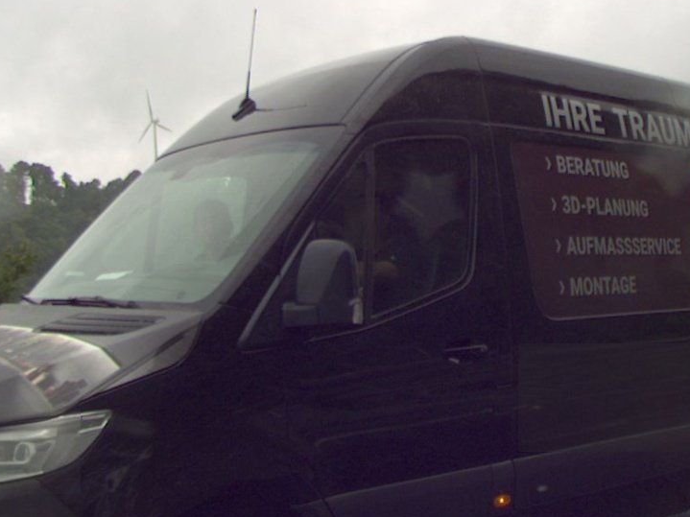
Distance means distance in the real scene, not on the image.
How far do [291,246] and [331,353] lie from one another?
2106 mm

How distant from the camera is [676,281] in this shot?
480cm

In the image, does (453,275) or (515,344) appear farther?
(453,275)

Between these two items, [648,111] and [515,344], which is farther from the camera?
[648,111]

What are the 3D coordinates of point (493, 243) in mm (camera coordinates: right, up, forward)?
(673, 66, 4239)

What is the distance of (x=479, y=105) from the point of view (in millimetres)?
4106

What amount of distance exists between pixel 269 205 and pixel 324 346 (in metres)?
1.79

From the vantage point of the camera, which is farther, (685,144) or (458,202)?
(685,144)

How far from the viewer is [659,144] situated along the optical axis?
4925 millimetres

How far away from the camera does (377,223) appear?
366 cm

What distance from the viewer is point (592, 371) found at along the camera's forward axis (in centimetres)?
425

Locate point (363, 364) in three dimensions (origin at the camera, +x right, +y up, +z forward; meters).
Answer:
(0.07, -0.36, 3.30)

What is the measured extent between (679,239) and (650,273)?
34 cm

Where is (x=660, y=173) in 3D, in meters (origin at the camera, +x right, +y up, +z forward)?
(1.63, 0.42, 4.85)

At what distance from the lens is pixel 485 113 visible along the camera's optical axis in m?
4.01

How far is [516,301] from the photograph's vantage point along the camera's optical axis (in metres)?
3.99

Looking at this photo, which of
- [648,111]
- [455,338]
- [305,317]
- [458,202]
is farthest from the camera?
[648,111]

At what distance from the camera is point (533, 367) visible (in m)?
4.02

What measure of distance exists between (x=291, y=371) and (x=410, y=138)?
1046mm

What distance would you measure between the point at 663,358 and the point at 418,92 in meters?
1.87

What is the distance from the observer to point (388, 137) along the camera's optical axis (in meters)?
3.72

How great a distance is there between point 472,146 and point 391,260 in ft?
2.08

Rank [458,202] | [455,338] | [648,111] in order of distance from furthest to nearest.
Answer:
[648,111]
[458,202]
[455,338]
